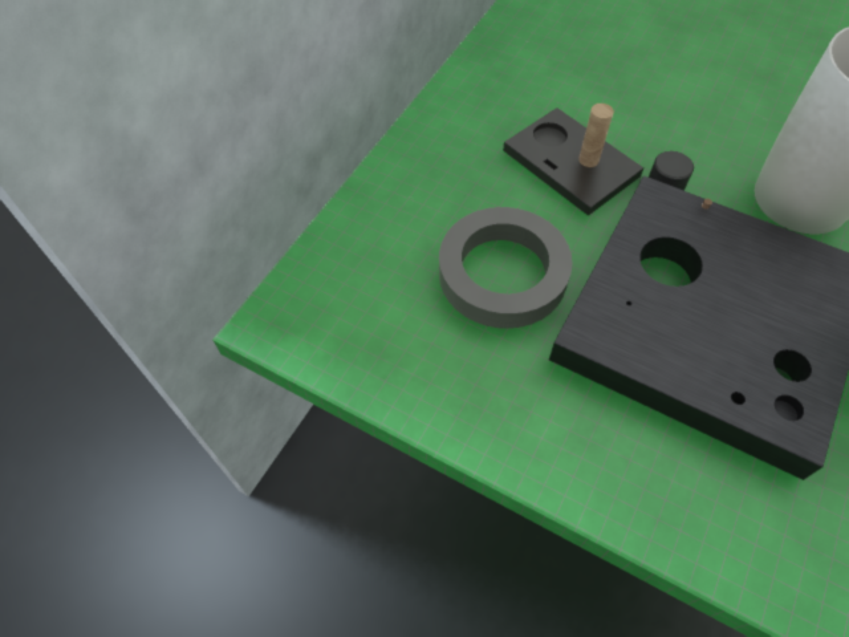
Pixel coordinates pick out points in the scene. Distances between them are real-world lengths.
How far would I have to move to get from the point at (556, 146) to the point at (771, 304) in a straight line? 10 inches
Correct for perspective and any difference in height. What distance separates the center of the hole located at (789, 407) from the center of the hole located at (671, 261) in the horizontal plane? 6 inches
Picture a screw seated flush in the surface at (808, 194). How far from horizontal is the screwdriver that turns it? 3°
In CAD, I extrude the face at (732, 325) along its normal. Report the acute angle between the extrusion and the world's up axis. 0°
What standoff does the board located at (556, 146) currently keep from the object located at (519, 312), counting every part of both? 2 inches
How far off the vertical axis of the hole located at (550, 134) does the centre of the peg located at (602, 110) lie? 2 inches
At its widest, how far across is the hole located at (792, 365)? 1 inch
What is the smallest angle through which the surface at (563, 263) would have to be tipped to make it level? 0°
